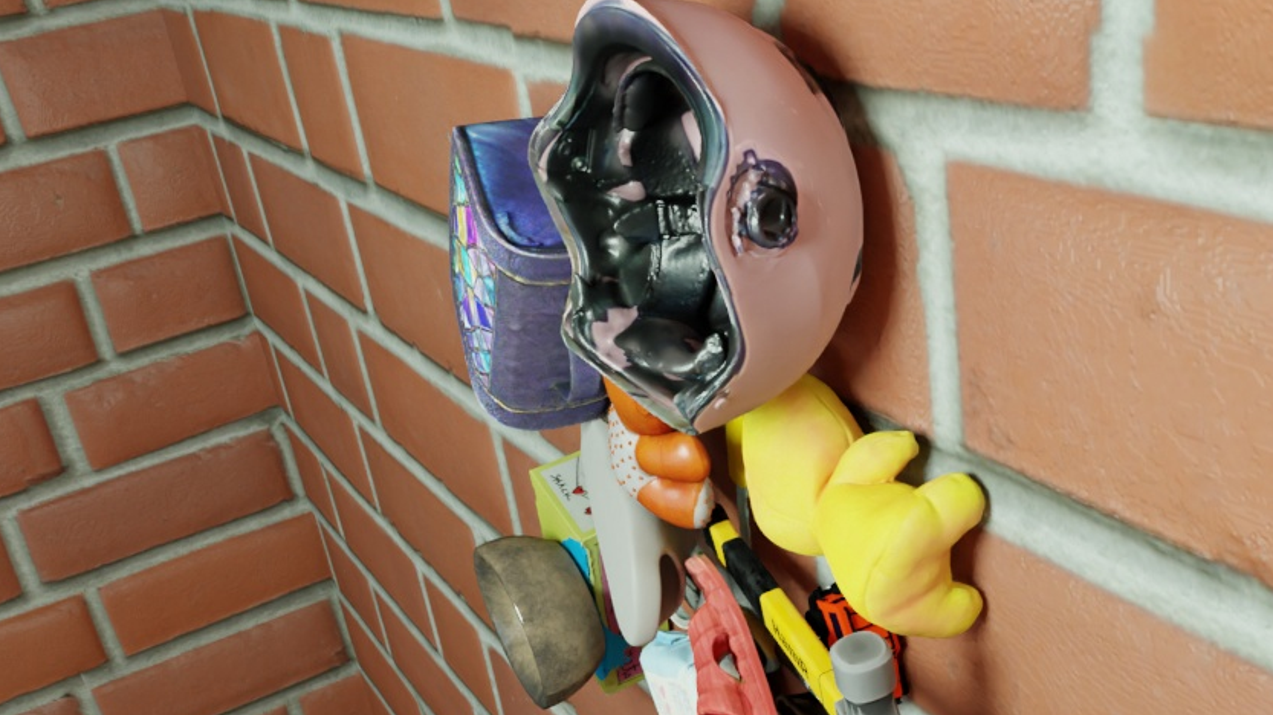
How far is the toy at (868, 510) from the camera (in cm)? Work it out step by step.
Edge pixels: (741, 416), (981, 614)
Physical size ≈ 19.8 cm
Size in pixels = √((981 - 741)² + (614 - 416)²) = 311 px
Focal length ≈ 1400 px
Distance = focal length · physical size / size in pixels = 1400 · 19.8 / 311 = 89.1 cm
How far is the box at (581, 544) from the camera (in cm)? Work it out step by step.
Edge pixels: (550, 462), (620, 690)
Physical size ≈ 22.7 cm
Size in pixels = √((620 - 550)² + (690 - 462)²) = 239 px
Distance = focal length · physical size / size in pixels = 1400 · 22.7 / 239 = 133.0 cm
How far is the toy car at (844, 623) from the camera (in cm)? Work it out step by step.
Edge pixels: (808, 600), (905, 676)
Physical size ≈ 8.5 cm
Size in pixels = √((905 - 808)² + (676 - 600)²) = 123 px
Distance = focal length · physical size / size in pixels = 1400 · 8.5 / 123 = 96.7 cm
